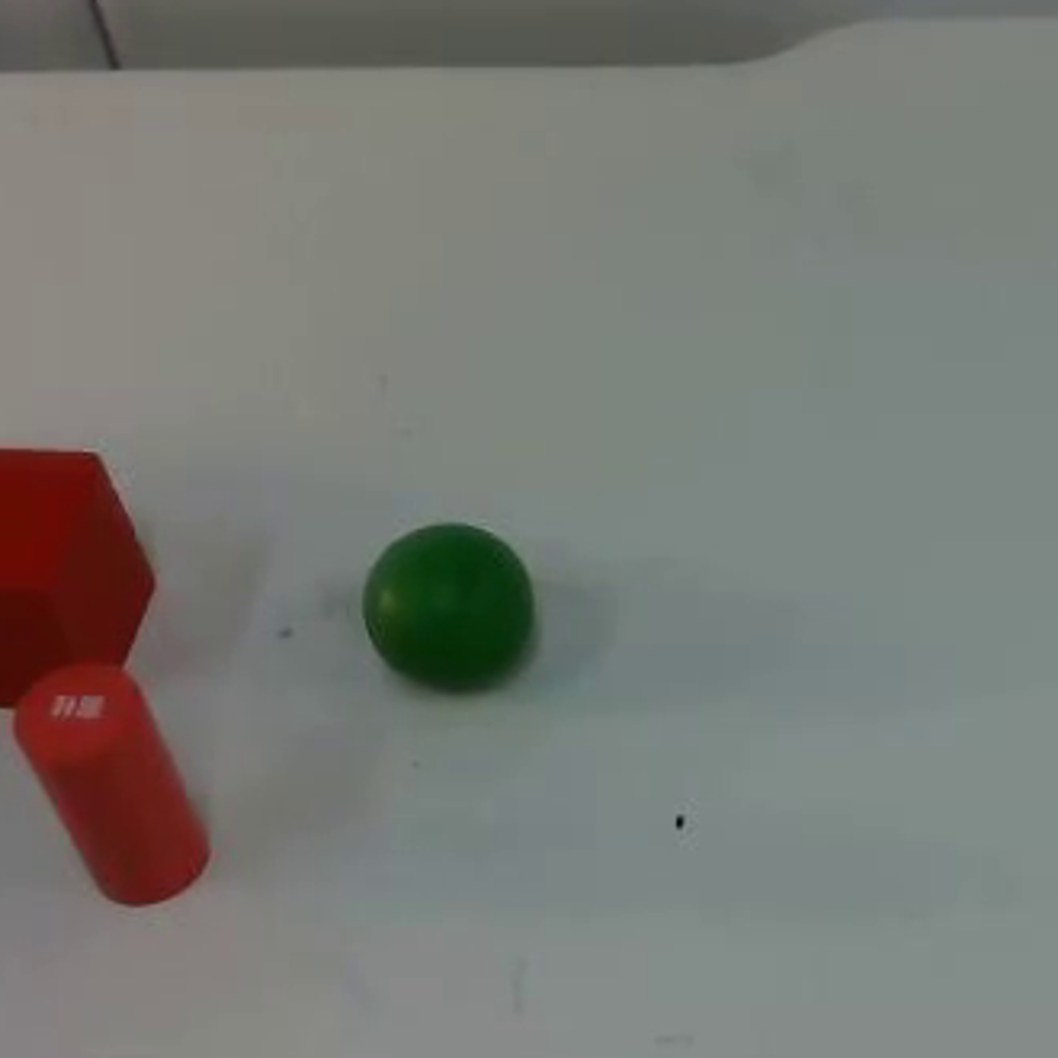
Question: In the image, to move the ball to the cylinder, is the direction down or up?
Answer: down

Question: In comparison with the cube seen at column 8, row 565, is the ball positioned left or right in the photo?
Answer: right

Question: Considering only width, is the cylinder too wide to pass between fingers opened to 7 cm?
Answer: no

